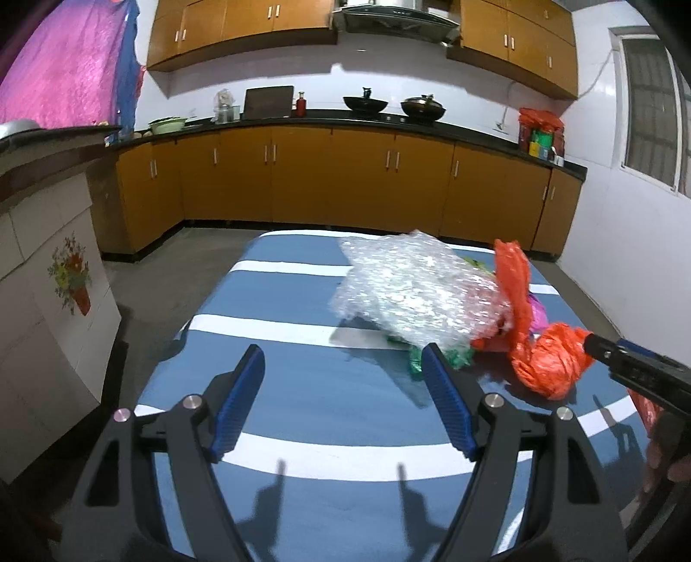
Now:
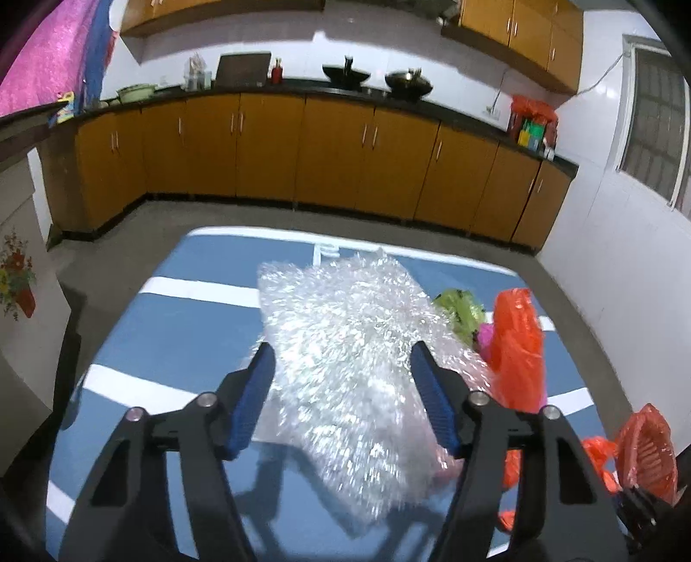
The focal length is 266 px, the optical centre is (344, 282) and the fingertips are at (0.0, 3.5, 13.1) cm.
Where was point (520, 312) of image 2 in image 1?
[515, 261]
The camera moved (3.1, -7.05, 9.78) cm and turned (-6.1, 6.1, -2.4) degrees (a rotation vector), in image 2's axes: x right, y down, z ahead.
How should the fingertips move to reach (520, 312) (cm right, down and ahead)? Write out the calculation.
In image 1: (515, 261)
Lens distortion: too large to triangulate
Depth ≈ 14.2 cm
Right of the camera ≈ 11.2 cm
Down from the camera ≈ 1.9 cm
Offset = (right, down, depth) - fingertips = (11.2, 1.9, 14.2) - (0.0, 3.5, 13.1) = (11.2, -1.6, 1.1) cm
Between the fingers? no
